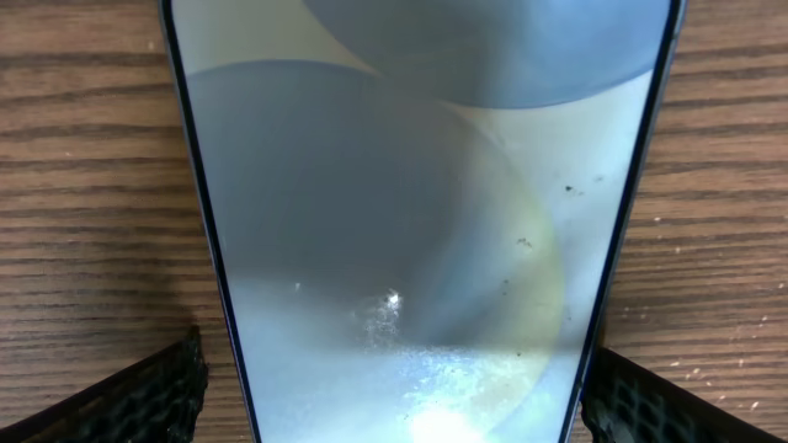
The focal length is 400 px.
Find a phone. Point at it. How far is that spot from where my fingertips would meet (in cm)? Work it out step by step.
Where the fingertips would meet: at (391, 363), depth ≈ 9.5 cm
Phone: at (420, 129), depth ≈ 7.0 cm
Ahead = object depth − fingertip depth = 7.0 − 9.5 = -2.5 cm
Right of the fingertips ≈ 0.5 cm
Down from the fingertips ≈ -5.0 cm
Total distance = √(ahead² + right² + down²) = √((-2.5)² + 0.5² + (-5.0)²) = 5.6 cm
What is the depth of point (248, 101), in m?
0.069
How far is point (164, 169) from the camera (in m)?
0.080
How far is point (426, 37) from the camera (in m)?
0.064
